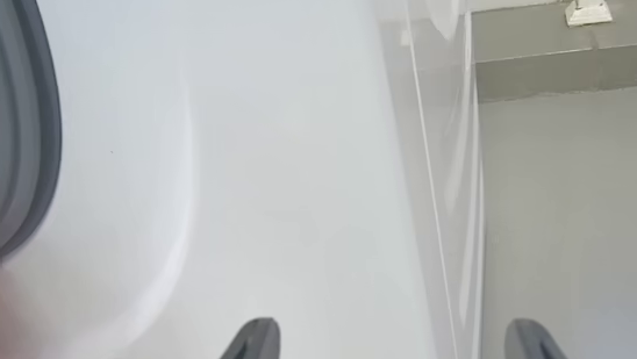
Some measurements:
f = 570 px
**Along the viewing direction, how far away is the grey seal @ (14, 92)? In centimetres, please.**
It's 23.8 cm away.

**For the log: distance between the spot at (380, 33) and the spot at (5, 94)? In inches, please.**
~6.1 in

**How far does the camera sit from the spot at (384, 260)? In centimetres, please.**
Somewhere near 21.8 cm.

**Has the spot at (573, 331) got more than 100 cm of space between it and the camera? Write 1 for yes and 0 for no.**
0

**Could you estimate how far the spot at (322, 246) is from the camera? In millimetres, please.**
Estimated at 222 mm.

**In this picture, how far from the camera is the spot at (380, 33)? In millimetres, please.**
It's roughly 173 mm from the lens.

